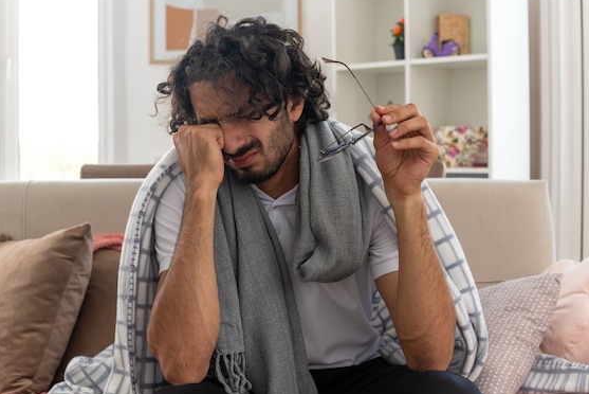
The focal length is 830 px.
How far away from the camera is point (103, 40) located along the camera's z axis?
4812mm

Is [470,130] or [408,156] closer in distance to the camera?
[408,156]

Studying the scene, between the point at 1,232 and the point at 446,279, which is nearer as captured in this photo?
the point at 446,279

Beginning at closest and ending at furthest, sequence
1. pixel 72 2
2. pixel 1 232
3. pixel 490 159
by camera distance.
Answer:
pixel 1 232
pixel 490 159
pixel 72 2

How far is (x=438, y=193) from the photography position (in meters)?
2.23

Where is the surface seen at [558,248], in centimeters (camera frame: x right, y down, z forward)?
(126, 24, 395)

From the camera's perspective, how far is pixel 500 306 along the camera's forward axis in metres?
1.92

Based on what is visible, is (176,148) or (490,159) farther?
(490,159)

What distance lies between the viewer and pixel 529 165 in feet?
13.1

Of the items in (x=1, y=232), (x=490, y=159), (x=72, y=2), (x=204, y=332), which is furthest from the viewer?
(x=72, y=2)

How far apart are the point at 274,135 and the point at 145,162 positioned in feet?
10.5

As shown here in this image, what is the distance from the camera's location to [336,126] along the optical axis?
1.92m

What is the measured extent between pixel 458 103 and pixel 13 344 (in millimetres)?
2688

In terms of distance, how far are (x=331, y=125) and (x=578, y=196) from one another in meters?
2.38

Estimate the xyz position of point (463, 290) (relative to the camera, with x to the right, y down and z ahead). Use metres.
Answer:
(0.36, 0.20, 1.75)

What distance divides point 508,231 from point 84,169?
1382 millimetres

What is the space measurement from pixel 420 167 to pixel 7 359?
1.10m

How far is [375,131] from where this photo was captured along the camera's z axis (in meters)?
1.65

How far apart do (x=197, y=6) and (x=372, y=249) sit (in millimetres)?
3263

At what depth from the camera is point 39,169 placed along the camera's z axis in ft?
16.1

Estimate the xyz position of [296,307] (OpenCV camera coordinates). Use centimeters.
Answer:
(0, 23, 173)

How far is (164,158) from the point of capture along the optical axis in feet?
5.83

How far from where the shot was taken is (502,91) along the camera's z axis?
12.1 ft
